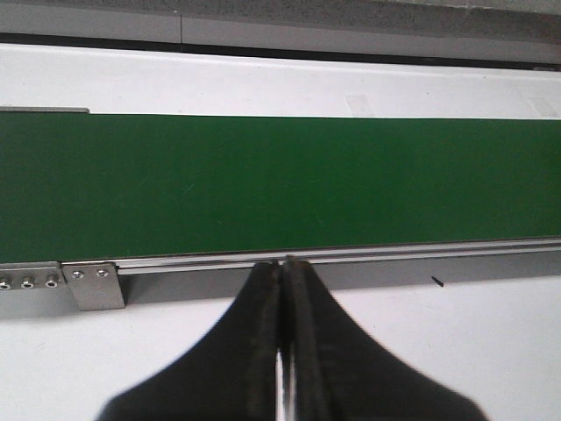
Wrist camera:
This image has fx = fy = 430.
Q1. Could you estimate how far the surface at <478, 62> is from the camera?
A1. Roughly 662mm.

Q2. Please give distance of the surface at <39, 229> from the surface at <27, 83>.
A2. Roughly 270mm.

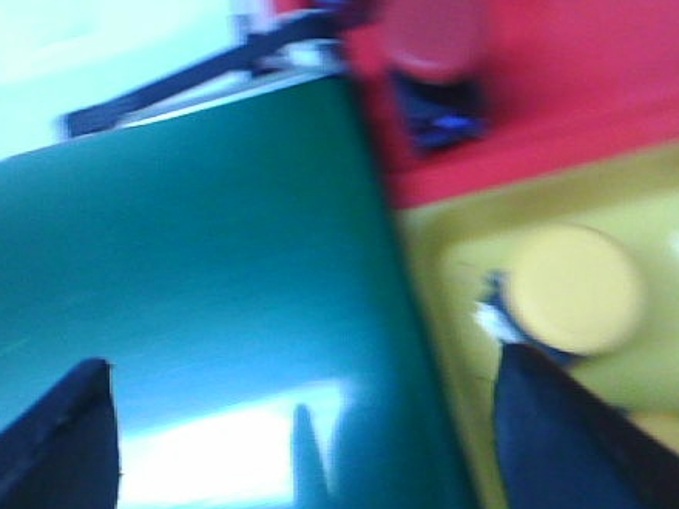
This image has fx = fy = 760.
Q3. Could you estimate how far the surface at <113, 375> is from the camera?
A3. Roughly 243mm.

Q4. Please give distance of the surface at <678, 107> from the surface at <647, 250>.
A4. Roughly 57mm.

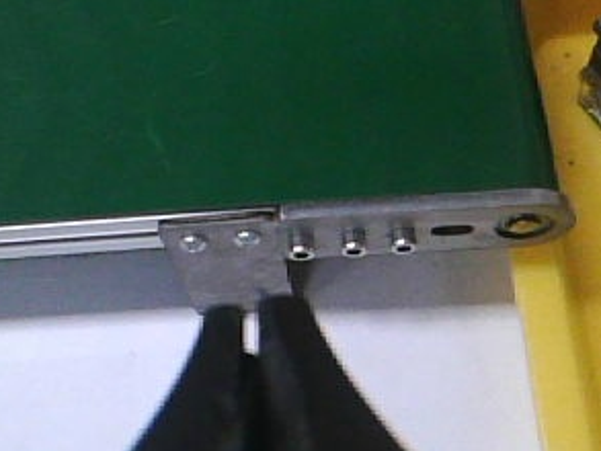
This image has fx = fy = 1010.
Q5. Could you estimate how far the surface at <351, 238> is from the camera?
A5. Roughly 285mm.

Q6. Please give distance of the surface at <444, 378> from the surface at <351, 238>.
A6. Roughly 72mm.

